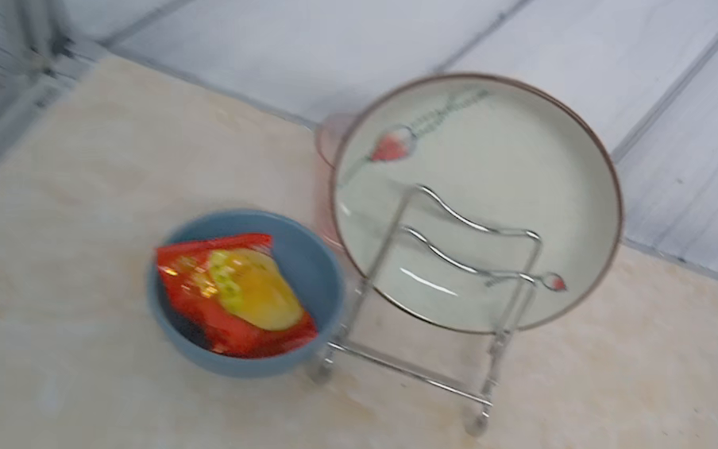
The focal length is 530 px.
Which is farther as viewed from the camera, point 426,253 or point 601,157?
point 426,253

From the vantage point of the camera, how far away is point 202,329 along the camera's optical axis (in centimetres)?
34.2

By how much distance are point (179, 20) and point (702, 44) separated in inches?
16.87

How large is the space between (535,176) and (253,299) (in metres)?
0.18

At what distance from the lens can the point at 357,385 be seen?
0.36 metres

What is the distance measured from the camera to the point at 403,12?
0.45 meters

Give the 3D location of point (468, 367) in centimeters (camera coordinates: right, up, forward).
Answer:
(8.5, -10.4, 39.1)

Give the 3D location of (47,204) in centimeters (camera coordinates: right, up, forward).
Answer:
(-20.8, 0.8, 41.5)

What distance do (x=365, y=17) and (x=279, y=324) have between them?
0.811 feet

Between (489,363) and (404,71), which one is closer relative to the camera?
(489,363)

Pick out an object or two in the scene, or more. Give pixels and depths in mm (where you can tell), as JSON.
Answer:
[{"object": "wire rack", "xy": [412, 365]}, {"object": "plate", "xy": [474, 178], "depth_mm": 293}, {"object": "blue bowl", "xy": [245, 364], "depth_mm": 319}]

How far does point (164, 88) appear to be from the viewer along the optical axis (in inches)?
20.37

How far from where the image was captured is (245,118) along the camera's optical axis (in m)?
0.52

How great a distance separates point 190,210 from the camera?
43.5cm

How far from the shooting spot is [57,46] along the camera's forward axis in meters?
0.52

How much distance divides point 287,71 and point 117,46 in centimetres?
14.3

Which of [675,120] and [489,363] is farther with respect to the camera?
[675,120]

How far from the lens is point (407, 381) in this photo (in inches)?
14.67
